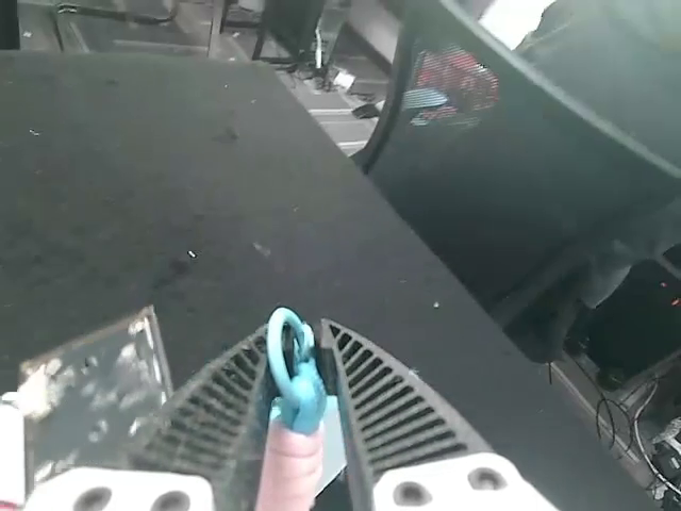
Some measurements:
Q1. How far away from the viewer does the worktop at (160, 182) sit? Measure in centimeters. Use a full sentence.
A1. In camera coordinates, the worktop at (160, 182) has a depth of 45.6 centimeters.

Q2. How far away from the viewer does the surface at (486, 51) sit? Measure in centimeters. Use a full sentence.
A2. In camera coordinates, the surface at (486, 51) has a depth of 60.0 centimeters.

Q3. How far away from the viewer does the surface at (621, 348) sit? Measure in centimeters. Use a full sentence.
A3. In camera coordinates, the surface at (621, 348) has a depth of 145.1 centimeters.

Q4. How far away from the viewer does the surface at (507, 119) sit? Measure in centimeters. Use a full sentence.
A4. In camera coordinates, the surface at (507, 119) has a depth of 62.6 centimeters.

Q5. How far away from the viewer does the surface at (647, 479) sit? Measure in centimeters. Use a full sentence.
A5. In camera coordinates, the surface at (647, 479) has a depth of 132.8 centimeters.

